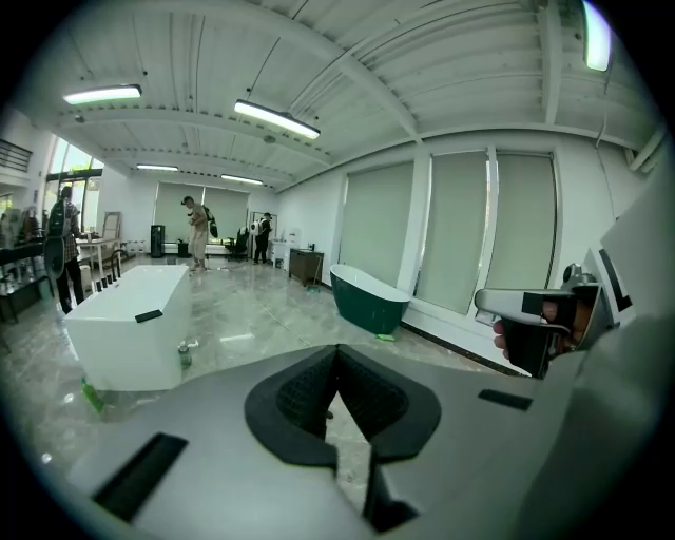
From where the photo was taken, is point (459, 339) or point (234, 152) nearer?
point (459, 339)

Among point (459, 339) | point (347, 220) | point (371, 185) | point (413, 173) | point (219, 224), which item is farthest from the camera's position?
point (219, 224)

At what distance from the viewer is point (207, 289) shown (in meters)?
2.392

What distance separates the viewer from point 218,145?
8.073 ft

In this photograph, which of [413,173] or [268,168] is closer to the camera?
[413,173]

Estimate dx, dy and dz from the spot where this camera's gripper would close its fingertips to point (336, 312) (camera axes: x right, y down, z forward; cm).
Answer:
(1.0, 67.1, 233.4)

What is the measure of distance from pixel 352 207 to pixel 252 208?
410.0 centimetres

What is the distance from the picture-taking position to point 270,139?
6.489ft

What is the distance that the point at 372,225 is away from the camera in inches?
114.01

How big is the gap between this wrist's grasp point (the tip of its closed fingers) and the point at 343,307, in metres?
2.178

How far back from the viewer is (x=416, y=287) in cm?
226.2

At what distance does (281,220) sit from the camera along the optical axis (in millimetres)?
5670

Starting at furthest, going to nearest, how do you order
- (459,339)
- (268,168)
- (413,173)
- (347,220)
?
(268,168) > (347,220) > (413,173) > (459,339)

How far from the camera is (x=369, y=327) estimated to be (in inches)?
77.83

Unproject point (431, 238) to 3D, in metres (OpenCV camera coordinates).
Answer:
(1.372, -0.397, 2.068)

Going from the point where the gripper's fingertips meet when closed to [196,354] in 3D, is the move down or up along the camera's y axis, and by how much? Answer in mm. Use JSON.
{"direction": "down", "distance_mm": 736}

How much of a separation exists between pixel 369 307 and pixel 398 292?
1.749 feet

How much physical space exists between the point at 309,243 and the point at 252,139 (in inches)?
107.43

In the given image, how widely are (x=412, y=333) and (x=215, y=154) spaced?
5.487 meters

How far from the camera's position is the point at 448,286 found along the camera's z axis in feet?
6.238

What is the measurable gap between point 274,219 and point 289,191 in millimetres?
1330

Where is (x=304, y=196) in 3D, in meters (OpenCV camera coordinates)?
(-0.924, -2.055, 4.426)

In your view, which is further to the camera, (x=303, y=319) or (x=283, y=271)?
(x=283, y=271)

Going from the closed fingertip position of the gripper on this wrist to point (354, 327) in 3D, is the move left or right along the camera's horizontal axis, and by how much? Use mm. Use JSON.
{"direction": "right", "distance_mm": 249}

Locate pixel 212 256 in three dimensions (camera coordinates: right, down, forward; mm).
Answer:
(-4455, -353, 4946)

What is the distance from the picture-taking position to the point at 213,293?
2.311 m

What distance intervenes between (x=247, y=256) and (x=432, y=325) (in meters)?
5.929
